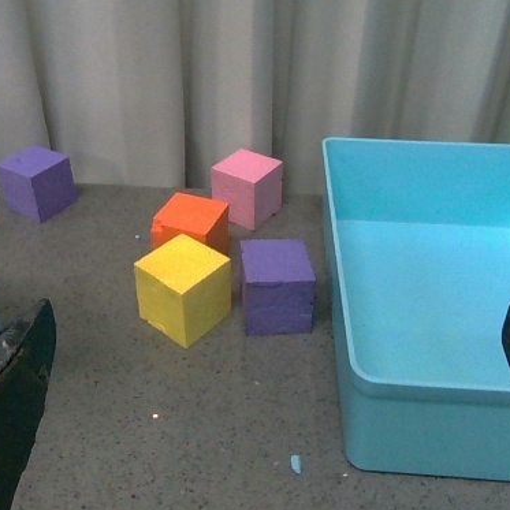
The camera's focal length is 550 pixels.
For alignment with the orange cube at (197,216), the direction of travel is left.
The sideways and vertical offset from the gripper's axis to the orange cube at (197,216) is 3 cm left and 21 cm down.
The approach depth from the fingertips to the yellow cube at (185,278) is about 28 cm.
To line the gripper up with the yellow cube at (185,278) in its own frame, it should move 4 cm left and 21 cm down.
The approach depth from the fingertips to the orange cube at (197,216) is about 36 cm.
